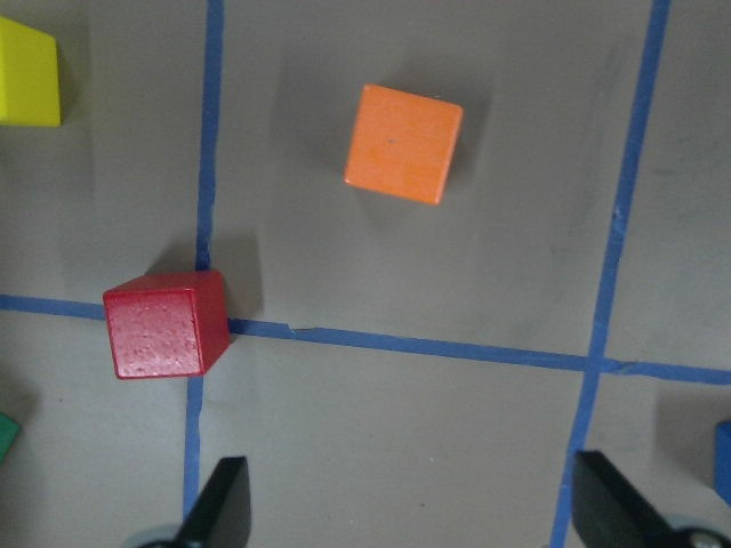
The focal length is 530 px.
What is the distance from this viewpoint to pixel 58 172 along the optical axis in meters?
0.313

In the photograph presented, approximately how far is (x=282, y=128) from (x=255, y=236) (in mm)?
66

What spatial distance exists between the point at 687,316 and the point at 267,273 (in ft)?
0.843

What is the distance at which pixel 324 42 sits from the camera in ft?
0.970

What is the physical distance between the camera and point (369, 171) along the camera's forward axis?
0.857 feet

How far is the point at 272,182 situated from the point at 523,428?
0.220m

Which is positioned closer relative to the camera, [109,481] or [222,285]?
[222,285]

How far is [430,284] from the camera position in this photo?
322 mm

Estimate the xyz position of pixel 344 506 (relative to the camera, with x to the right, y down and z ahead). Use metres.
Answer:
(-0.016, 0.155, 0.353)

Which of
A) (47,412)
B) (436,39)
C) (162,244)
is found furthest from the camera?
(47,412)

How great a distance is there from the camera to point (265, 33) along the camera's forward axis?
0.295 m

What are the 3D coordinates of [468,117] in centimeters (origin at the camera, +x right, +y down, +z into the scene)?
(5.7, -8.9, 30.2)

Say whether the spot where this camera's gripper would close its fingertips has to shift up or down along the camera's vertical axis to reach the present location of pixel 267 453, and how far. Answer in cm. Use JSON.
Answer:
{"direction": "down", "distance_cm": 6.0}

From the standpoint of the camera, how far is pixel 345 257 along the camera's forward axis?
0.320m

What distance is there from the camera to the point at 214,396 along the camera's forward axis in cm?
34.0

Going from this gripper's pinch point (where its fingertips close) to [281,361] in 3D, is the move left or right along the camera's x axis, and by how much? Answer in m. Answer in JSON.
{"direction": "left", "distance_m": 0.066}

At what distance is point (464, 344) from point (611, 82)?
0.565 ft

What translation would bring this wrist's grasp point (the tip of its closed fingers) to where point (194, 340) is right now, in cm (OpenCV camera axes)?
(-10.3, -2.2, 12.1)

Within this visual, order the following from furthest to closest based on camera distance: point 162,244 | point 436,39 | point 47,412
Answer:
1. point 47,412
2. point 162,244
3. point 436,39

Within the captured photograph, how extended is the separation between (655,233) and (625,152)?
2.03 inches

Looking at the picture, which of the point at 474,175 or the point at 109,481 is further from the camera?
the point at 109,481

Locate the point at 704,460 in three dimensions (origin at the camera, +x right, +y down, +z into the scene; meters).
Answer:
(0.218, 0.121, 0.342)

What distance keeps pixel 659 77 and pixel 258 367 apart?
290 millimetres

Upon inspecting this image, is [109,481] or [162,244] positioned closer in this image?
[162,244]

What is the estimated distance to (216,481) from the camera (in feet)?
0.425

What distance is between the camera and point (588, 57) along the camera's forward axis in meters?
0.295

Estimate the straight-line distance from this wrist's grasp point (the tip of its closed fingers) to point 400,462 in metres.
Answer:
0.198
